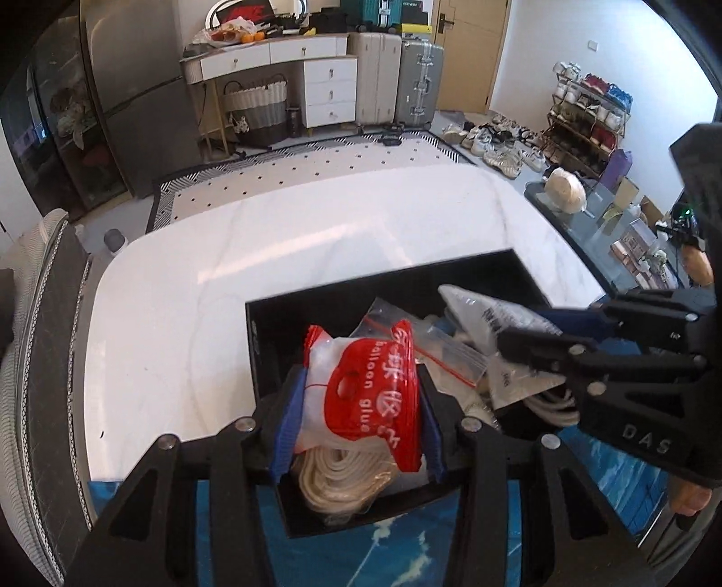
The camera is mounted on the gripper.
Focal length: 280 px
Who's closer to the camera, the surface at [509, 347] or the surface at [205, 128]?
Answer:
surface at [509, 347]
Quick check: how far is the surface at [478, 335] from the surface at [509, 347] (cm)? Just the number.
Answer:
2.4
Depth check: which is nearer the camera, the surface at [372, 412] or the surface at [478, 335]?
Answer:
surface at [372, 412]
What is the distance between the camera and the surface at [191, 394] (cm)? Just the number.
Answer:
20.0
